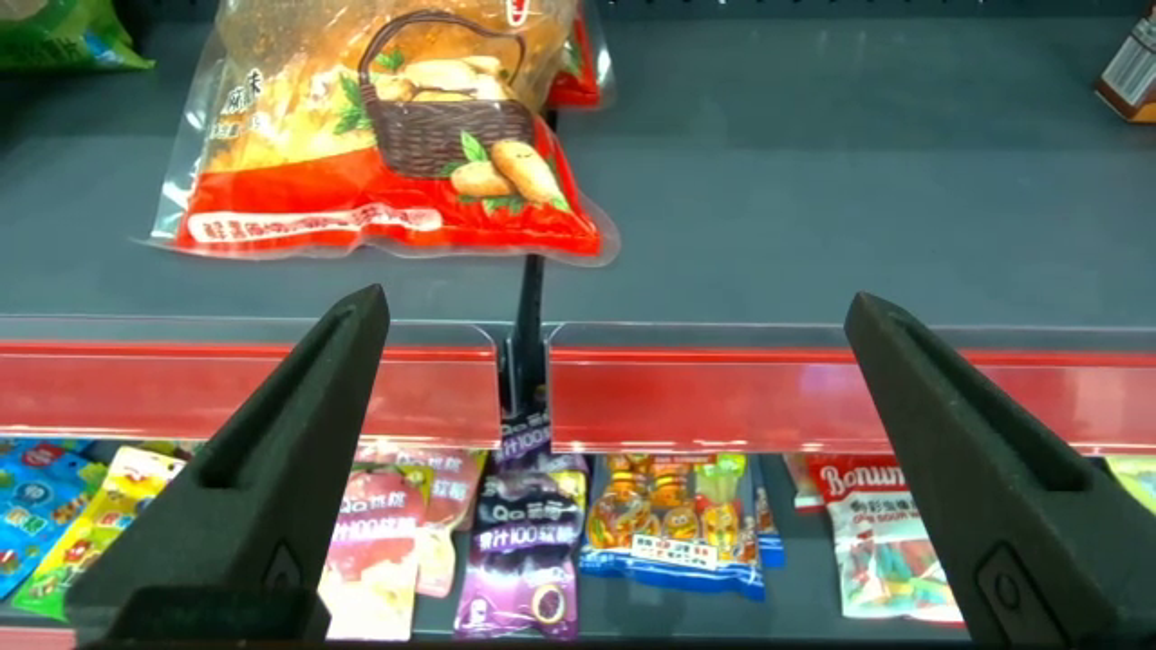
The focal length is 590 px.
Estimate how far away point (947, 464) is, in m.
0.092
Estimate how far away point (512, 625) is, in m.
0.560
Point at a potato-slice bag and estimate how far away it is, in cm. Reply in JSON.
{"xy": [374, 138], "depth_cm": 23.4}
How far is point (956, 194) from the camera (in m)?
0.274
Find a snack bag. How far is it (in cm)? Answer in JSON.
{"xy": [672, 533], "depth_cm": 57.8}
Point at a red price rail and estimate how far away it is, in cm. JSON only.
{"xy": [692, 387], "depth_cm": 21.8}
